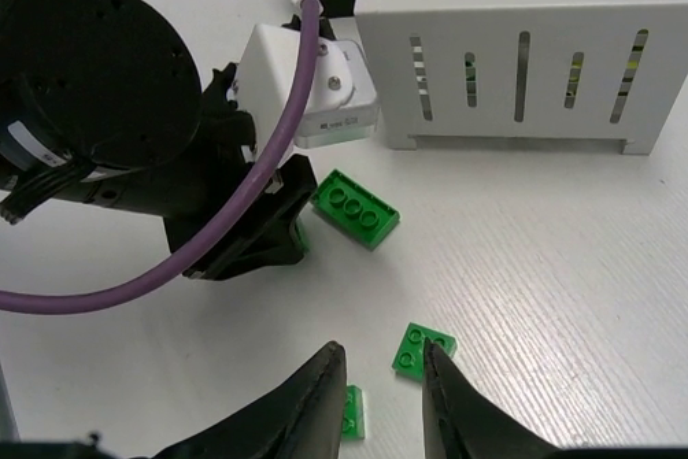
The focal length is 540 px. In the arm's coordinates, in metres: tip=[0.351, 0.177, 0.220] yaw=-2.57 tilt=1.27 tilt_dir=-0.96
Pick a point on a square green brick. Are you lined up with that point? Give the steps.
Square green brick: pixel (355, 418)
Going straight down, the gripper lands at: (437, 443)
Offset right in the picture: about -0.048 m
Offset up in the picture: about 0.013 m
Picture right, in the arm's axes = (cos(yaw), sin(yaw)) = (cos(-2.57), sin(-2.57)) = (-0.841, -0.541)
Picture up, in the arm's axes = (-sin(yaw), cos(yaw)) = (0.541, -0.841)
Move = offset right * picture right + offset up * picture up = -0.048 * (-0.841, -0.541) + 0.013 * (0.541, -0.841) = (0.047, 0.015) m
Target = tip + move = (0.351, 0.177) + (0.047, 0.015) = (0.398, 0.192) m
Distance to move = sqrt(0.047^2 + 0.015^2) = 0.049 m
Lined up (within 0.02 m)? 0.049 >= 0.02, so no
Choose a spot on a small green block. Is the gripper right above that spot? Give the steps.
Small green block: pixel (340, 199)
Going straight down, the gripper lands at: (437, 443)
Offset right in the picture: about -0.068 m
Offset up in the picture: about 0.172 m
Picture right, in the arm's axes = (cos(yaw), sin(yaw)) = (cos(-2.57), sin(-2.57)) = (-0.841, -0.541)
Picture up, in the arm's axes = (-sin(yaw), cos(yaw)) = (0.541, -0.841)
Move = offset right * picture right + offset up * picture up = -0.068 * (-0.841, -0.541) + 0.172 * (0.541, -0.841) = (0.150, -0.108) m
Target = tip + move = (0.351, 0.177) + (0.150, -0.108) = (0.501, 0.069) m
Distance to move = sqrt(0.150^2 + (-0.108)^2) = 0.185 m
Lined up (within 0.02 m)? 0.185 >= 0.02, so no
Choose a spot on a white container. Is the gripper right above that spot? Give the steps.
White container: pixel (502, 48)
Going straight down, the gripper lands at: (437, 443)
Offset right in the picture: about 0.048 m
Offset up in the picture: about 0.206 m
Picture right, in the arm's axes = (cos(yaw), sin(yaw)) = (cos(-2.57), sin(-2.57)) = (-0.841, -0.541)
Picture up, in the arm's axes = (-sin(yaw), cos(yaw)) = (0.541, -0.841)
Move = offset right * picture right + offset up * picture up = 0.048 * (-0.841, -0.541) + 0.206 * (0.541, -0.841) = (0.071, -0.199) m
Target = tip + move = (0.351, 0.177) + (0.071, -0.199) = (0.422, -0.022) m
Distance to move = sqrt(0.071^2 + (-0.199)^2) = 0.211 m
Lined up (within 0.02 m)? 0.211 >= 0.02, so no
